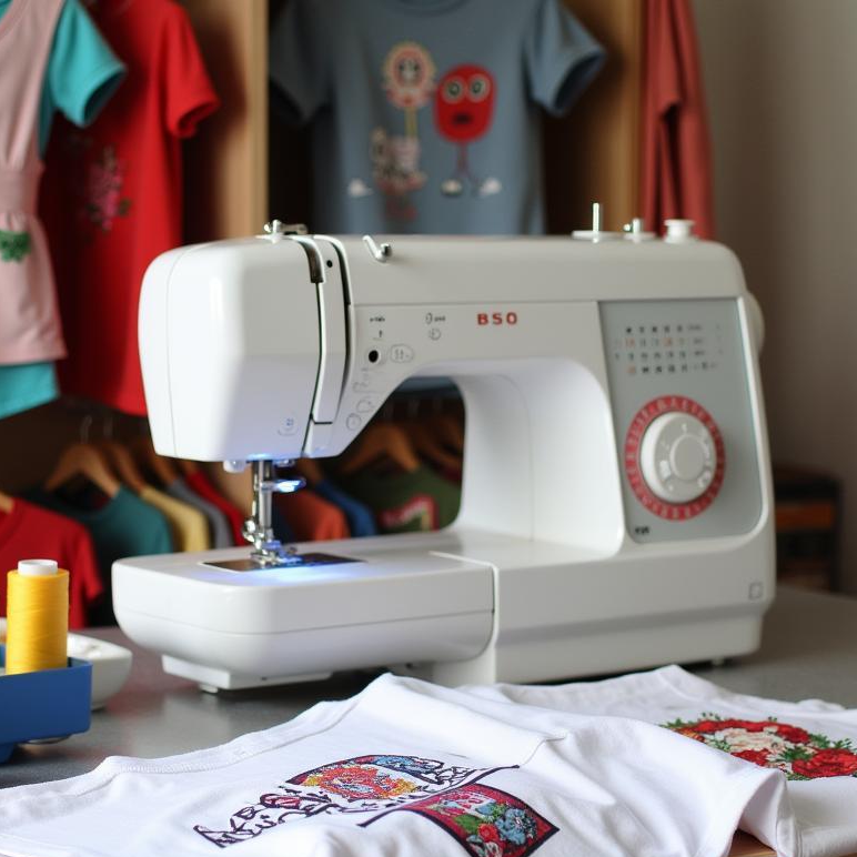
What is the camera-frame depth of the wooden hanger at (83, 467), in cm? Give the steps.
Opposite edges: (45, 486), (121, 486)
Real span parallel to the image plane ≈ 12.7 cm
Span in the image = 121 − 45 = 76 px
Focal length ≈ 1630 px
Depth = focal length × real span ÷ span in the image = 1630 × 12.7 ÷ 76 = 272.4 cm
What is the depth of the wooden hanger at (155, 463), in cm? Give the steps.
Opposite edges: (130, 441), (171, 483)
Real span parallel to the image plane ≈ 9.9 cm
Span in the image = √((171 − 130)² + (483 − 441)²) = 59 px
Depth = focal length × real span ÷ span in the image = 1630 × 9.9 ÷ 59 = 273.5 cm
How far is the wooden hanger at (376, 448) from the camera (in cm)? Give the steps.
Opposite edges: (341, 464), (420, 462)
Real span parallel to the image plane ≈ 14.3 cm
Span in the image = √((420 − 341)² + (464 − 462)²) = 79 px
Depth = focal length × real span ÷ span in the image = 1630 × 14.3 ÷ 79 = 295.1 cm
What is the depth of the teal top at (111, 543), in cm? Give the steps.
Opposite edges: (38, 488), (108, 625)
Real span parallel to the image plane ≈ 24.9 cm
Span in the image = √((108 − 38)² + (625 − 488)²) = 154 px
Depth = focal length × real span ÷ span in the image = 1630 × 24.9 ÷ 154 = 263.6 cm
